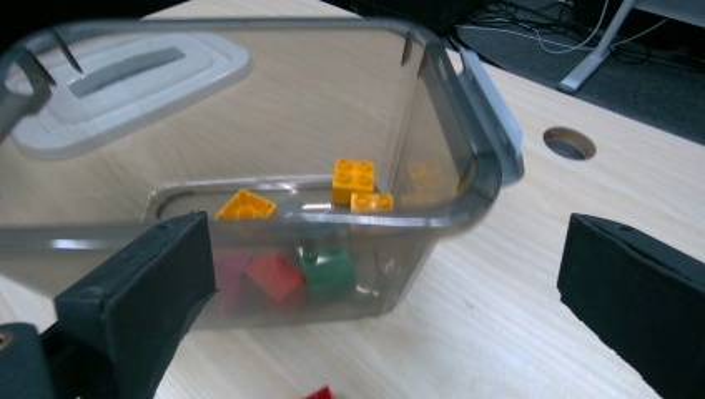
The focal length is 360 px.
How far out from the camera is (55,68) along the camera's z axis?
0.688 ft

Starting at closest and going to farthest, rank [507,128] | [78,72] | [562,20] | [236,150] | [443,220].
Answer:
[443,220] → [507,128] → [78,72] → [236,150] → [562,20]

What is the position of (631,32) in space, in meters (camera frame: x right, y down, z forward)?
(1.311, -0.783, 1.685)

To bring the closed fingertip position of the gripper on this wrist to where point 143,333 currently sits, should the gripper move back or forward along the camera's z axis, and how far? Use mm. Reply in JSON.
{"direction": "back", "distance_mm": 51}

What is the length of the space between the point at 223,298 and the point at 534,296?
0.204 m

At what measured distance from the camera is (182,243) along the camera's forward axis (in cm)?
7.3

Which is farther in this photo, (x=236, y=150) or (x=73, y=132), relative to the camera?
(x=236, y=150)

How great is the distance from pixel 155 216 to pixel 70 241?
0.580 feet

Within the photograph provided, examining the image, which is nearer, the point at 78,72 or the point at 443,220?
the point at 443,220

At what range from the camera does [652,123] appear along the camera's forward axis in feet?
4.609

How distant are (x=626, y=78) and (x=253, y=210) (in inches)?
76.87

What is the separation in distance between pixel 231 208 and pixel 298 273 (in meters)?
0.116

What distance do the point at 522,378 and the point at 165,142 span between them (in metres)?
0.296

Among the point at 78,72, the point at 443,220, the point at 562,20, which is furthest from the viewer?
the point at 562,20

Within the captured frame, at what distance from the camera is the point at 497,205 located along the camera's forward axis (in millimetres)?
302

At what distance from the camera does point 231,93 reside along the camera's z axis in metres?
0.255

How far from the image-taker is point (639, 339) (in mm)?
68

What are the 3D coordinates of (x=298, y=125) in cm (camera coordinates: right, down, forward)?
(-4.1, -5.6, 27.6)

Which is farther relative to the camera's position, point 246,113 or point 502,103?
point 246,113

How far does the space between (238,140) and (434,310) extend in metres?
0.192

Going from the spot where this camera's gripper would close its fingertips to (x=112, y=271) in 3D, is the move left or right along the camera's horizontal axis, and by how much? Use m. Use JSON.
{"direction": "left", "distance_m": 0.049}

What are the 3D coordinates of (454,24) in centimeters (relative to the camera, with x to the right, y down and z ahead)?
(52.8, -89.8, 184.5)

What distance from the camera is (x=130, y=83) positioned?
9.40 inches

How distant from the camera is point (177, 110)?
26.0 centimetres

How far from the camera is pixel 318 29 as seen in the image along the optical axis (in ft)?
0.748

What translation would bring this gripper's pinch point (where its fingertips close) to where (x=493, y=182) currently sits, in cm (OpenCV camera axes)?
(4.6, -1.3, 2.7)

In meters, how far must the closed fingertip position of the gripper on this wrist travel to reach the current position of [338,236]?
0.019
